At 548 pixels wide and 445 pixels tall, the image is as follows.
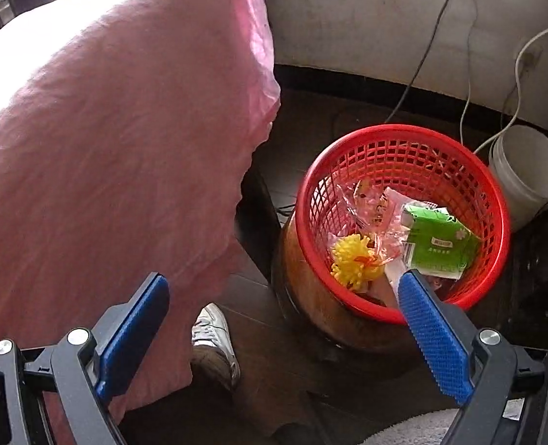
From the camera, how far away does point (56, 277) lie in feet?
0.435

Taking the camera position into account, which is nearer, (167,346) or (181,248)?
(181,248)

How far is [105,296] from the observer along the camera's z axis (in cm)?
17.3

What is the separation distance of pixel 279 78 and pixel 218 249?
109.9 centimetres

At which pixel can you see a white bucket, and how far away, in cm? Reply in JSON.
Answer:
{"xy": [527, 173], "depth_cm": 69.1}

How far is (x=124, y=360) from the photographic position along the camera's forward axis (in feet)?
0.240

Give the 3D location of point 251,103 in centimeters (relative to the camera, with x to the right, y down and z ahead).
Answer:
(-2.5, -12.5, 30.0)

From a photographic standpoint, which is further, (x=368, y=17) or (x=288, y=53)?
(x=288, y=53)

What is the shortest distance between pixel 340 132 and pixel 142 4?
0.987 meters

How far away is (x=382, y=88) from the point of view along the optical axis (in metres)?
1.004

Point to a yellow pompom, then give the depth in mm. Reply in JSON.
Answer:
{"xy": [351, 261], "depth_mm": 257}

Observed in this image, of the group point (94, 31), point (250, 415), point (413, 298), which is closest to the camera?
point (413, 298)

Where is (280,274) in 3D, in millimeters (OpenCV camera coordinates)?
(10, 83, 470)

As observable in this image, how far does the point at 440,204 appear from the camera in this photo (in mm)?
333

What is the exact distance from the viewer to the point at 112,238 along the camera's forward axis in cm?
16.9

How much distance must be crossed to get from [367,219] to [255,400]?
25.83 inches

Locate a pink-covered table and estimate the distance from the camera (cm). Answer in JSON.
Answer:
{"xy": [64, 133], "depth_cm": 12.1}

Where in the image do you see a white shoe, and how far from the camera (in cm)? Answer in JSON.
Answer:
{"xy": [213, 338], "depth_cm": 71.2}

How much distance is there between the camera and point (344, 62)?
98.2 centimetres

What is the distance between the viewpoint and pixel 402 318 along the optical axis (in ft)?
0.691

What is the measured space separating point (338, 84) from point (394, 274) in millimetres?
1012

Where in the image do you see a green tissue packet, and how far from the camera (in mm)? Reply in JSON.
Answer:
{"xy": [437, 243], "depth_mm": 262}

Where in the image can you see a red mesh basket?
(401, 144)
